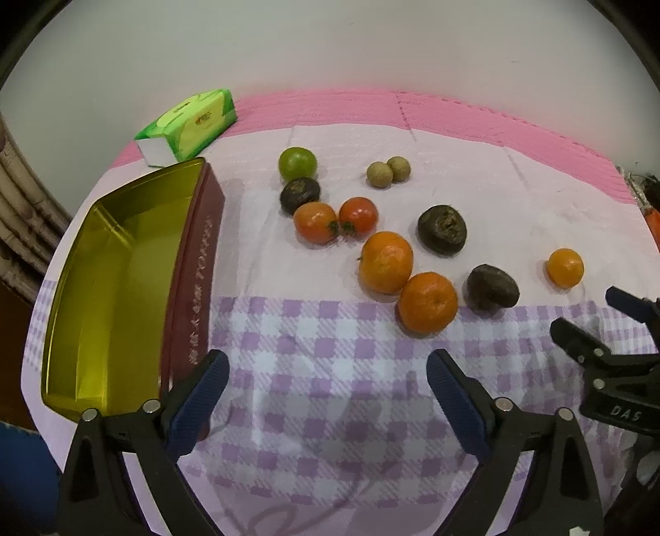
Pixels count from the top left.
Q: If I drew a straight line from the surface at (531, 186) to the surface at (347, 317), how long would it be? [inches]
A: 11.1 inches
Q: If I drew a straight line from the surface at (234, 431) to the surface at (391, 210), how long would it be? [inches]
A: 8.3 inches
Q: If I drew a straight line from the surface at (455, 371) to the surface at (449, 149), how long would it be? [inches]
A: 11.0 inches
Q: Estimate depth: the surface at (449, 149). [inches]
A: 10.1 inches
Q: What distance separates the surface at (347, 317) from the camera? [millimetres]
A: 167 millimetres
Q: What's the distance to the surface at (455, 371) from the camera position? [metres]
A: 0.085 metres
